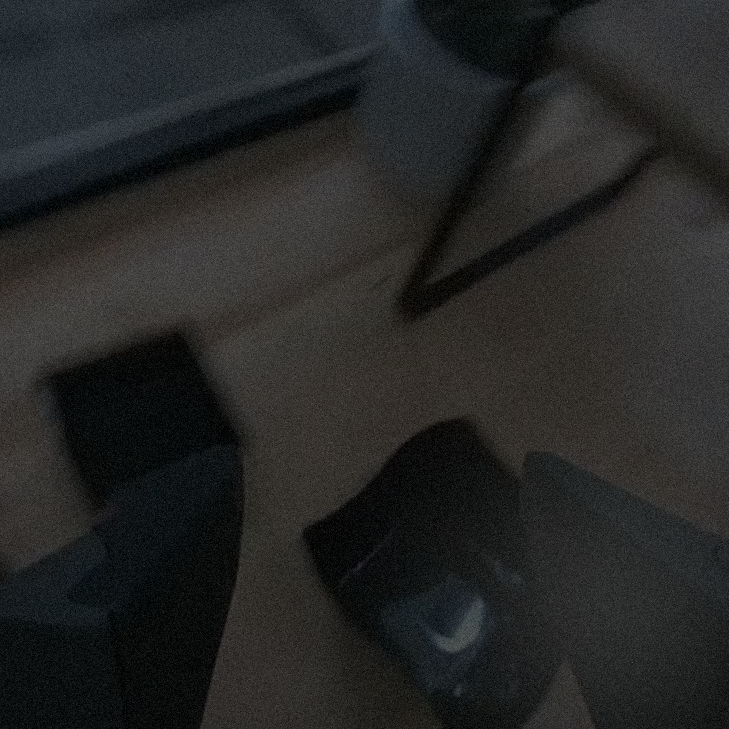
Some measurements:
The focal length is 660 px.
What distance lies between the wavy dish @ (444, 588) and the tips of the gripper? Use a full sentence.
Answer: The gap between the jaw tips and the wavy dish @ (444, 588) is about 16 centimeters.
